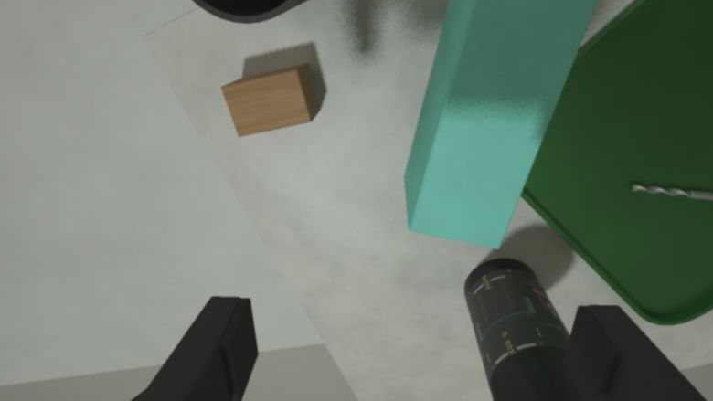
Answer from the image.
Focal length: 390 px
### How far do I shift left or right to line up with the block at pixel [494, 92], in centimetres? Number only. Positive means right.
4.5

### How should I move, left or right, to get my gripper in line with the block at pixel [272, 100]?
left

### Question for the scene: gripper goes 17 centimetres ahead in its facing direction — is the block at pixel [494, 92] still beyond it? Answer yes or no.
No.

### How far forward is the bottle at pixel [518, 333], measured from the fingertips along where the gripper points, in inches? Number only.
4.0

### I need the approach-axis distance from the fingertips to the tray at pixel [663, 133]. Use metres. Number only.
0.176

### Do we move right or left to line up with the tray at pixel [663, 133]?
right

